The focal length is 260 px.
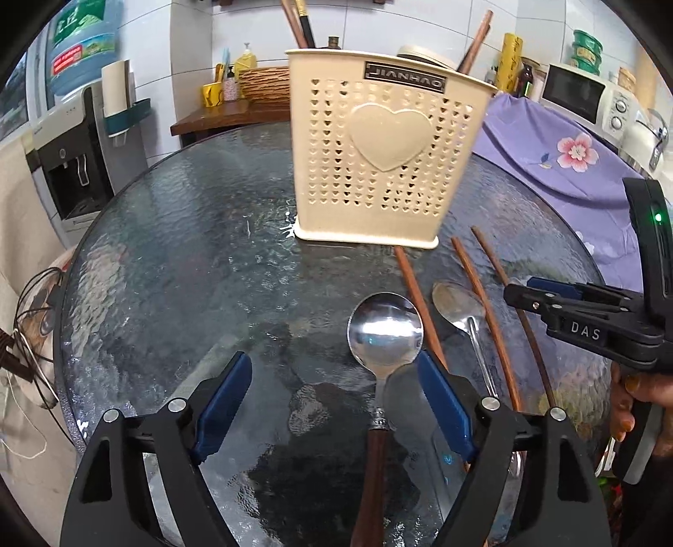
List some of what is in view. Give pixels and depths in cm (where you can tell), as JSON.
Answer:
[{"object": "round metal spoon", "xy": [385, 333], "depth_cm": 14.7}, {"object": "round glass table", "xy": [177, 236]}, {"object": "oval metal spoon", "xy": [459, 305], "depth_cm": 17.8}, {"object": "water dispenser", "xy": [76, 160]}, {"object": "cream perforated utensil holder", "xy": [379, 152], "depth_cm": 16.0}, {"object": "microwave", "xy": [585, 97]}]

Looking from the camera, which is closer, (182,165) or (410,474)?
(410,474)

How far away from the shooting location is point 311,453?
11.3 cm

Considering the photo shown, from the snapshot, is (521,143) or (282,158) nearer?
(282,158)

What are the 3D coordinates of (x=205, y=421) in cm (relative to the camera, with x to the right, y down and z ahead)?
(-4.1, 4.3, 6.5)

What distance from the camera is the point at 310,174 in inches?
6.99

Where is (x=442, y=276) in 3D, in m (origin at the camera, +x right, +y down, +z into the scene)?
(0.090, -0.006, 0.207)

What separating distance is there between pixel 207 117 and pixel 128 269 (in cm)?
72.3

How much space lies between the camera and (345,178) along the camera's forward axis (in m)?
0.179

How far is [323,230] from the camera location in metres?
0.219

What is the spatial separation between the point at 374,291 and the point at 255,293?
0.088 meters

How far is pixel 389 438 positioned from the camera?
0.120 meters

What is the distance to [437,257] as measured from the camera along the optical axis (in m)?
0.223

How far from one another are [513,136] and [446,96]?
33.79 inches

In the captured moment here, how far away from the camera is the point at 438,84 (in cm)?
11.8

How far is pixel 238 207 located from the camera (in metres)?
0.258

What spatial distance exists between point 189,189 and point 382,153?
0.264m

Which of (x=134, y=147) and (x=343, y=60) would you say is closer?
(x=343, y=60)
